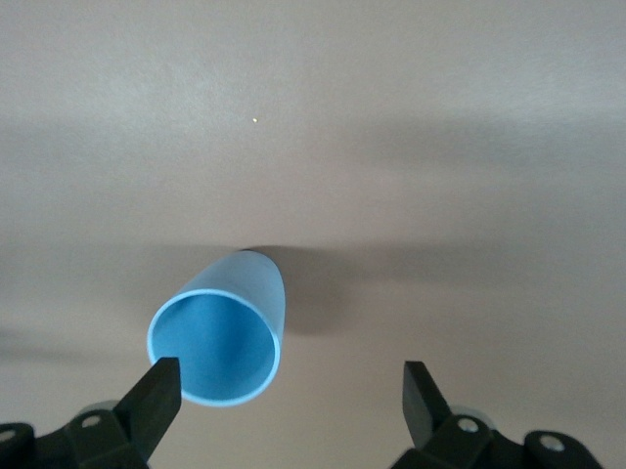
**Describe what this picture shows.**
A light-blue cup sits on a plain greyish surface, seen from above between the black fingers of a gripper.

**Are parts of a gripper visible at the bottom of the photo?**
Yes, two black gripper fingers are visible there.

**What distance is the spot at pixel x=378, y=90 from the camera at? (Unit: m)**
The spot at pixel x=378, y=90 has a depth from the camera of 0.271 m.

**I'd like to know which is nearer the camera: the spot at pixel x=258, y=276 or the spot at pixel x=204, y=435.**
When the spot at pixel x=258, y=276 and the spot at pixel x=204, y=435 are compared by distance to the camera, the closer is the spot at pixel x=258, y=276.

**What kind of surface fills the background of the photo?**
A plain, smooth greyish-beige surface

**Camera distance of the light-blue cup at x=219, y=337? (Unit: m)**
From where the picture was taken, the light-blue cup at x=219, y=337 is about 0.288 m away.

